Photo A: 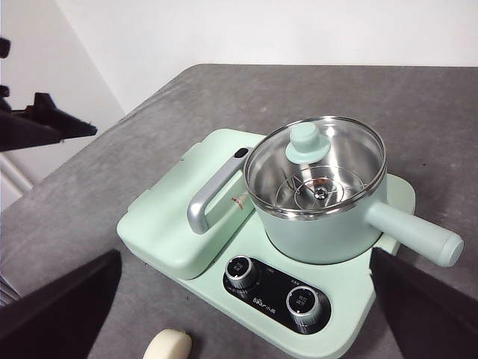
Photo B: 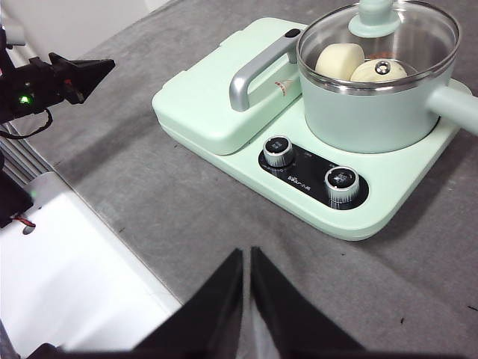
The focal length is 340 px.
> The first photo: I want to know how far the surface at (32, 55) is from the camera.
Estimated at 50.8 inches.
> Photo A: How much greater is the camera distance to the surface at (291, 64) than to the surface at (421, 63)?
That's about 7.4 inches.
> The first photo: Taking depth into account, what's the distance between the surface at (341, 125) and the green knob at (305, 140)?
That's roughly 3.1 inches.
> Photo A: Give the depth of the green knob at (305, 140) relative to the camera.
I'd estimate 13.9 inches.
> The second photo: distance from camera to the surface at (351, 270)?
It's roughly 13.7 inches from the lens.
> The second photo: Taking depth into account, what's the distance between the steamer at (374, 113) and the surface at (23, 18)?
They're about 55.1 inches apart.
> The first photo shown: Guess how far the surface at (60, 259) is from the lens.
23.8 inches, roughly.
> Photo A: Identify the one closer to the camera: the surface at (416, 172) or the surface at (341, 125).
It looks like the surface at (341, 125) is nearer.
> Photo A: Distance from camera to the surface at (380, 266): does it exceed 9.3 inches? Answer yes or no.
No
